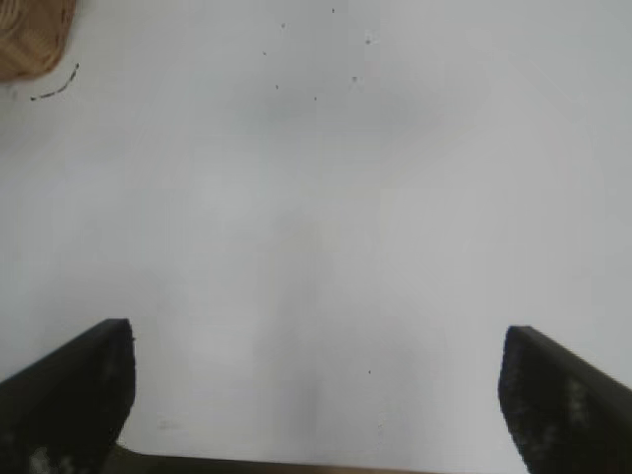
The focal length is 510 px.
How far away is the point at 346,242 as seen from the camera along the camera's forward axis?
1.143 ft

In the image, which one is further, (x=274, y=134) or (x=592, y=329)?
(x=274, y=134)

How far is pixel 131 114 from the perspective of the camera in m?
0.399

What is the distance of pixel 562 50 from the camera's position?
1.288ft

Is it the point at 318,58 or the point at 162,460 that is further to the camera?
the point at 318,58

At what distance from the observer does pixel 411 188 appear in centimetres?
36.0

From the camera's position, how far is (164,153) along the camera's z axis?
38.5 centimetres

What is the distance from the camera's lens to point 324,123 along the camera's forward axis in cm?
38.4

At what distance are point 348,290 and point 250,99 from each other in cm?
17.1

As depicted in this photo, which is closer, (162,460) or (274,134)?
(162,460)

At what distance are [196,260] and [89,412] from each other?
0.834ft

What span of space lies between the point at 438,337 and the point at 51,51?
0.362 metres

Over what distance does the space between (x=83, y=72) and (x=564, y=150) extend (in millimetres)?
375

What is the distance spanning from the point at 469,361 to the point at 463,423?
3.6cm

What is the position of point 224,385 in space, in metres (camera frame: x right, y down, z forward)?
(-0.056, 0.092, 0.319)

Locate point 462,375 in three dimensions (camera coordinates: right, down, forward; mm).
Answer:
(88, 84, 311)

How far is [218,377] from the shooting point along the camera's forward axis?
1.054ft

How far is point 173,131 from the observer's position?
39.1cm

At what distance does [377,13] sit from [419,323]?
256 millimetres

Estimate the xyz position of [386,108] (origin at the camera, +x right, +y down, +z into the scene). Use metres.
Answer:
(0.054, -0.098, 0.385)

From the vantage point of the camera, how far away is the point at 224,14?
0.428m
